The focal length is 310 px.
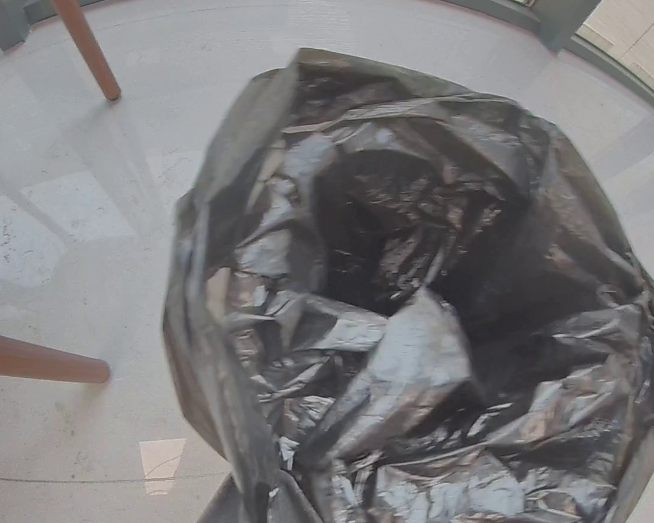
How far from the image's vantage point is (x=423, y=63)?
611 millimetres

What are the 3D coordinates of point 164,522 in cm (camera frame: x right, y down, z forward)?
(-16.8, 29.2, 23.7)

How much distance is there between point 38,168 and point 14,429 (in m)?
0.376

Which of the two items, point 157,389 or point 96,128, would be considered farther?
point 96,128

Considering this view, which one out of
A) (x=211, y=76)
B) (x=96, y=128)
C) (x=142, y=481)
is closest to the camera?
(x=142, y=481)

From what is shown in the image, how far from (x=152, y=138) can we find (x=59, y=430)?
41.2 centimetres

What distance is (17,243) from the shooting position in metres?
0.287

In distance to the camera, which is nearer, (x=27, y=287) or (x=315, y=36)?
(x=27, y=287)

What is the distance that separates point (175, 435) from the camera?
27.6 cm

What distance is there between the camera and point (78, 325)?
0.282 metres

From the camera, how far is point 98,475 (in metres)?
0.231

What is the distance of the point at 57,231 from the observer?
309 mm

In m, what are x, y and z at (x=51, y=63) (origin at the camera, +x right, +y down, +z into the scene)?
(-0.485, -0.412, 0.396)

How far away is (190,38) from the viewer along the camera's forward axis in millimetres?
482

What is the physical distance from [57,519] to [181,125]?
0.563 m

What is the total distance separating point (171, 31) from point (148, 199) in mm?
388

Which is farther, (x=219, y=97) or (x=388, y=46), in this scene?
(x=388, y=46)

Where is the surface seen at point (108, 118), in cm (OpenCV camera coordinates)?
(-31.7, -23.7, 38.5)

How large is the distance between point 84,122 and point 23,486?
53.2 centimetres

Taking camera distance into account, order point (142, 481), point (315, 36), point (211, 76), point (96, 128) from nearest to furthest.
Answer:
point (142, 481), point (96, 128), point (211, 76), point (315, 36)

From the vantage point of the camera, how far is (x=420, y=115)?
0.133 meters

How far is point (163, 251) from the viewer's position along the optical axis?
1.126ft

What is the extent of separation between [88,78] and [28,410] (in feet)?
1.771
